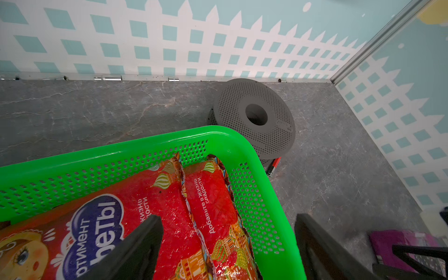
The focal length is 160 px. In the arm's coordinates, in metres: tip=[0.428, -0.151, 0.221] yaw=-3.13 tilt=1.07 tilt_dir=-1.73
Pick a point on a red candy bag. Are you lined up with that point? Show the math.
Red candy bag: at (207, 190)
Spot straight below the gripper: (196, 234)
Error right in the picture: about 0.017 m
Error up in the picture: about 0.059 m
Picture right, in the arm's axes = (cos(yaw), sin(yaw)) = (cos(-3.13), sin(-3.13)) = (-1.000, -0.012)
Picture up, in the arm's axes = (-sin(yaw), cos(yaw)) = (0.012, -1.000)
Move = error right * picture right + error up * picture up = 0.017 * (-1.000, -0.012) + 0.059 * (0.012, -1.000) = (-0.016, -0.059) m
Target = tip + move = (0.428, -0.151) + (-0.016, -0.059) = (0.412, -0.210) m
Distance to move = sqrt((-0.016)^2 + (-0.059)^2) = 0.061 m
Lined up (within 0.02 m)? 0.061 >= 0.02, so no
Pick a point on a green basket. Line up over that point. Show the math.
Green basket: at (41, 184)
Spot straight below the gripper: (196, 234)
Error right in the picture: about -0.179 m
Error up in the picture: about 0.044 m
Picture right, in the arm's axes = (cos(yaw), sin(yaw)) = (cos(-3.13), sin(-3.13)) = (-1.000, -0.012)
Picture up, in the arm's axes = (-sin(yaw), cos(yaw)) = (0.012, -1.000)
Move = error right * picture right + error up * picture up = -0.179 * (-1.000, -0.012) + 0.044 * (0.012, -1.000) = (0.180, -0.042) m
Target = tip + move = (0.428, -0.151) + (0.180, -0.042) = (0.608, -0.193) m
Distance to move = sqrt(0.180^2 + (-0.042)^2) = 0.185 m
Lined up to begin with (within 0.02 m)? 0.185 >= 0.02, so no
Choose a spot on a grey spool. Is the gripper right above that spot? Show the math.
Grey spool: at (249, 109)
Spot straight below the gripper: (196, 234)
Error right in the picture: about 0.102 m
Error up in the picture: about 0.235 m
Picture right, in the arm's axes = (cos(yaw), sin(yaw)) = (cos(-3.13), sin(-3.13)) = (-1.000, -0.012)
Picture up, in the arm's axes = (-sin(yaw), cos(yaw)) = (0.012, -1.000)
Move = error right * picture right + error up * picture up = 0.102 * (-1.000, -0.012) + 0.235 * (0.012, -1.000) = (-0.099, -0.236) m
Target = tip + move = (0.428, -0.151) + (-0.099, -0.236) = (0.329, -0.387) m
Distance to move = sqrt((-0.099)^2 + (-0.236)^2) = 0.256 m
Lined up (within 0.02 m)? 0.256 >= 0.02, so no
